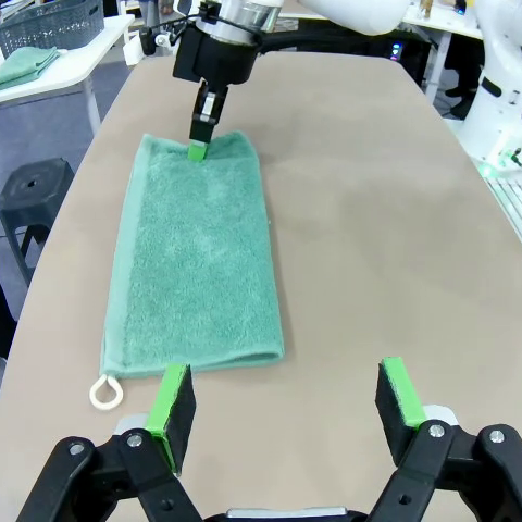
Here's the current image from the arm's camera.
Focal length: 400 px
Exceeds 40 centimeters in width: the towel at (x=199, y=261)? no
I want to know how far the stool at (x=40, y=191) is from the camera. Roughly 1178 millimeters from the viewpoint.
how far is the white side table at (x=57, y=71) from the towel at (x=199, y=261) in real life I'd say 775 millimeters.
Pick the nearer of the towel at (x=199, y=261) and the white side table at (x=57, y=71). The towel is closer.
